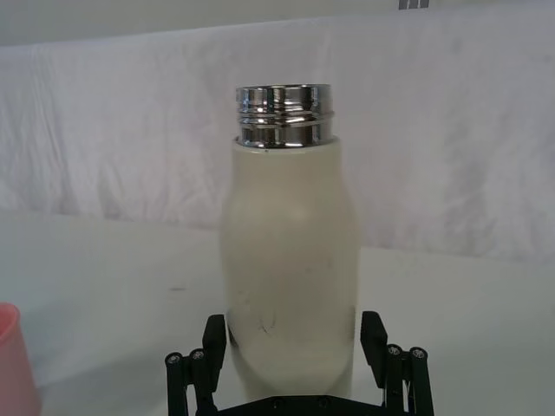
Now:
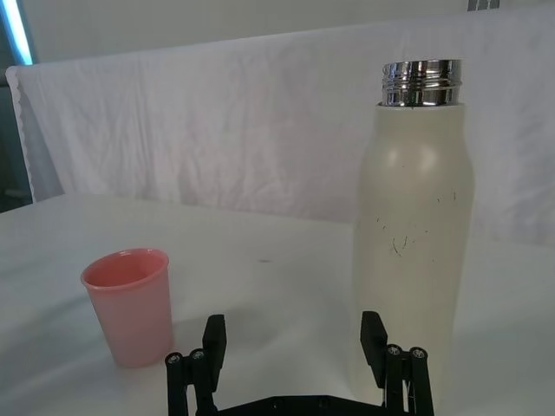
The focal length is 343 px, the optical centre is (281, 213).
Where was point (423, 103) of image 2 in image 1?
[285, 144]
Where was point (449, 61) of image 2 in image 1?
[313, 88]
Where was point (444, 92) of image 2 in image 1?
[310, 128]
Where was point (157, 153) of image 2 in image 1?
[71, 160]
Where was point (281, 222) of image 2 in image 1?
[208, 237]
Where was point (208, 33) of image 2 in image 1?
[130, 24]
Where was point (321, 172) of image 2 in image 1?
hidden
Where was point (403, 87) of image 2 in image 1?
[260, 121]
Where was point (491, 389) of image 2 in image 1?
out of view
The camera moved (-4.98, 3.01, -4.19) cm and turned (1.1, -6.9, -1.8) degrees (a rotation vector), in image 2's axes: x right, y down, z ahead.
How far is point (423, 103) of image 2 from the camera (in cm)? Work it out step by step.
In image 1: (285, 144)
Lens distortion: small
With the camera's turn undone = (285, 144) rotated by (-1.1, 6.9, 1.8) degrees = (329, 151)
Parallax in x = 329 − 423 = -94 px
Pixels from centre = 329 − 281 = 48 px
Depth = (focal length × move right − pixels from centre × move ahead) / parallax = (343 × (-4.98) − 48 × (-4.19)) / (-94) = (-1708.14 − (-201.12)) / (-94) = -1507.02 / (-94) = 16.0 cm
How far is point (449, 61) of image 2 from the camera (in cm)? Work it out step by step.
In image 1: (313, 88)
Lens distortion: small
With the camera's turn undone = (313, 88) rotated by (-1.1, 6.9, 1.8) degrees = (359, 95)
Parallax in x = 359 − 449 = -90 px
Pixels from centre = 359 − 281 = 78 px
Depth = (focal length × move right − pixels from centre × move ahead) / parallax = (343 × (-4.98) − 78 × (-4.19)) / (-90) = (-1708.14 − (-326.82)) / (-90) = -1381.32 / (-90) = 15.3 cm
